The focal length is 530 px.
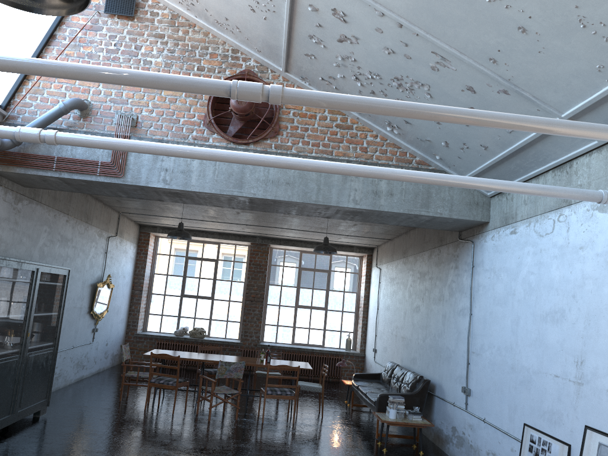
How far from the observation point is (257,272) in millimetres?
15308

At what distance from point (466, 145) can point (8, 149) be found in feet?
19.5

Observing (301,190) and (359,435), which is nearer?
(301,190)

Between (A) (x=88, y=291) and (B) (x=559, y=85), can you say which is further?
(A) (x=88, y=291)

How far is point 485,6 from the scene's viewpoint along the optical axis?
4.17 metres

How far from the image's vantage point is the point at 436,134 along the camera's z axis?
21.7 feet

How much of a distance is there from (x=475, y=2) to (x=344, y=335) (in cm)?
1287

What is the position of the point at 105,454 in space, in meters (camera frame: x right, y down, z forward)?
(-2.45, 2.80, 6.50)

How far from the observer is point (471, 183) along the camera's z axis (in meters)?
4.04

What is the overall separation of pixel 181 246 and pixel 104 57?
9.20m

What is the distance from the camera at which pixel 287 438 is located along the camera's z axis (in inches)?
319

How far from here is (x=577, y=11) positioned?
372cm

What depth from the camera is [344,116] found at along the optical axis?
7.51m

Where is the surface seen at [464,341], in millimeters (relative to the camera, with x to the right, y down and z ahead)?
(2382, 1678, 7810)

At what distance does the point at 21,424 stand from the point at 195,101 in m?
5.22

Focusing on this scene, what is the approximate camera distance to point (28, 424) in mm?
7545

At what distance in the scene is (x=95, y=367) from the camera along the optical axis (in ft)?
40.6

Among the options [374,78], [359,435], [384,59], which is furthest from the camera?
[359,435]

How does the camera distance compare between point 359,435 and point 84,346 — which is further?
point 84,346

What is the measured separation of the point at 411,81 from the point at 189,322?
1185cm

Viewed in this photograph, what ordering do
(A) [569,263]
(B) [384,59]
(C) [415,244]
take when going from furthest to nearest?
(C) [415,244]
(B) [384,59]
(A) [569,263]

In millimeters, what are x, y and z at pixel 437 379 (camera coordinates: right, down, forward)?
(2237, 2536, 8836)

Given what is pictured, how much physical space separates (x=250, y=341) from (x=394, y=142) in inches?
363
